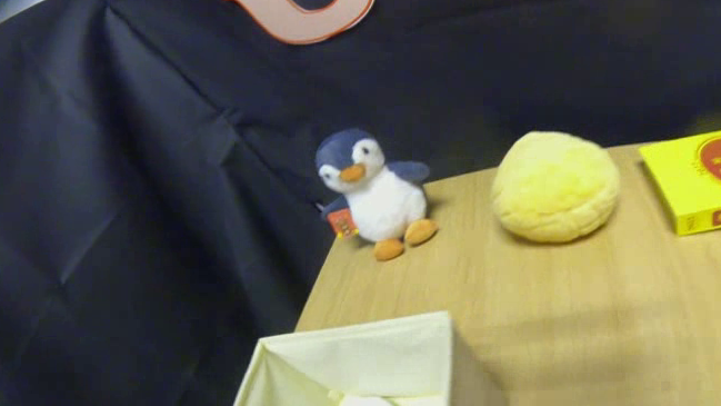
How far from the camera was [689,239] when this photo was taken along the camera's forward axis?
0.30 m

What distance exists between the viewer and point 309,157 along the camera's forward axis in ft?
2.96

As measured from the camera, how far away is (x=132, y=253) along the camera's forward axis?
692 millimetres

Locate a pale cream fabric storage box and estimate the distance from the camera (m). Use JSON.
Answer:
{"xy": [377, 355], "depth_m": 0.264}

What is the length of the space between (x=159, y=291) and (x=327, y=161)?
1.702 ft

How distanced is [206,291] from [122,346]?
0.26 m

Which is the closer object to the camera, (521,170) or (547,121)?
(521,170)

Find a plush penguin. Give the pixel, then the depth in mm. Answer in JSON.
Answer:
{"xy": [377, 191], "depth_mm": 550}

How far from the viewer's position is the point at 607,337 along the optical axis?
0.28m

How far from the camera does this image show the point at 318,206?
97.0cm

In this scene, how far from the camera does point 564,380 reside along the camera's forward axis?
0.27 metres

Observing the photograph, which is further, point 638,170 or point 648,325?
point 638,170

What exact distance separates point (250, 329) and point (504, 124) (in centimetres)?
80.2

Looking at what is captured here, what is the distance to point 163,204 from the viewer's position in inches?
31.09

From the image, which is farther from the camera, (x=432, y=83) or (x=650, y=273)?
(x=432, y=83)

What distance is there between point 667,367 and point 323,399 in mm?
357

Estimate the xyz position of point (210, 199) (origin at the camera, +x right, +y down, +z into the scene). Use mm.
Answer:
(-359, -25, 833)

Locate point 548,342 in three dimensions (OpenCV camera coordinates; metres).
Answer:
(0.195, 0.156, 0.314)

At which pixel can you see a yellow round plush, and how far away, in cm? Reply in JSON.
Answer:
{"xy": [554, 187], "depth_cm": 37.8}

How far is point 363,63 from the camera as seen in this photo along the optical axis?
71.3 cm

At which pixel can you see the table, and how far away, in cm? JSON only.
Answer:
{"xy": [642, 343], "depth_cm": 25.1}
